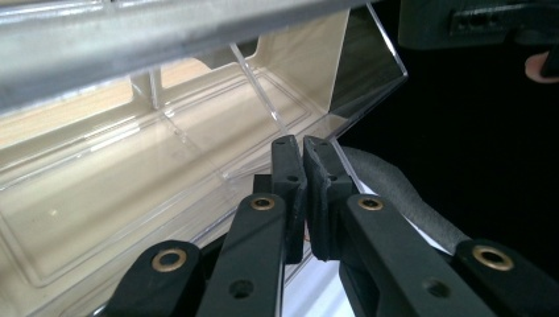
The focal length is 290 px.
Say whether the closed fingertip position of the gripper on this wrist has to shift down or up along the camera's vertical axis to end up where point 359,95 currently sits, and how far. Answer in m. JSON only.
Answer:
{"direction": "up", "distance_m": 0.059}

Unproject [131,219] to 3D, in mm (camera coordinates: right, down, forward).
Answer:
(-89, 38, 172)

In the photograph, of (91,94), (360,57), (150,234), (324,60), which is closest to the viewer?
(150,234)

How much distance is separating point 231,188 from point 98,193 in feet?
0.28

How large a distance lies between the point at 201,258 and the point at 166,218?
0.13m

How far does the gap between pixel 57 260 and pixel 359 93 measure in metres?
0.23

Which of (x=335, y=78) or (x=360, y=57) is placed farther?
(x=335, y=78)

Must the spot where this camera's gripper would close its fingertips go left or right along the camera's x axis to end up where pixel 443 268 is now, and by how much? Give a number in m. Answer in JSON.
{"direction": "right", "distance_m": 0.020}

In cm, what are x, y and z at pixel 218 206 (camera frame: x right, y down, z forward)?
(-4.1, 3.4, 19.8)

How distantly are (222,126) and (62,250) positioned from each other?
5.23 inches

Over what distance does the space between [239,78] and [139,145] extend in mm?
118

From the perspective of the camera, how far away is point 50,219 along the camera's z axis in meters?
0.16

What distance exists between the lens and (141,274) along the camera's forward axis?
5.6 centimetres

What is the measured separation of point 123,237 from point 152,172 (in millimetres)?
46

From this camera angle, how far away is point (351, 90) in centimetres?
24.7

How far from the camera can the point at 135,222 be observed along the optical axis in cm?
17.2

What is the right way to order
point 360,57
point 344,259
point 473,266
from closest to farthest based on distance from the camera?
point 473,266
point 344,259
point 360,57

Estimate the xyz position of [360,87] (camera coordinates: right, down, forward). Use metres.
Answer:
(0.069, -0.059, 0.240)

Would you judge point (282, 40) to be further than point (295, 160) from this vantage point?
Yes

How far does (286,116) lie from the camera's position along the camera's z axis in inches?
10.43

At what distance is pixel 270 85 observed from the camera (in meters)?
0.28

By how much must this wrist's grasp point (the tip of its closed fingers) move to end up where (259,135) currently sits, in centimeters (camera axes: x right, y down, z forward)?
(-2.7, -2.6, 13.1)

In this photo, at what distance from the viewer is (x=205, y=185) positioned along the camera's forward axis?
7.92 inches

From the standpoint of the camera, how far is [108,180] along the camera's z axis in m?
0.18

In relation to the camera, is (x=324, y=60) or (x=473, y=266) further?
(x=324, y=60)

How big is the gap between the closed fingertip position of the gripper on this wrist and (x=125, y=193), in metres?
0.13

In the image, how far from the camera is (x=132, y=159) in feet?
0.64
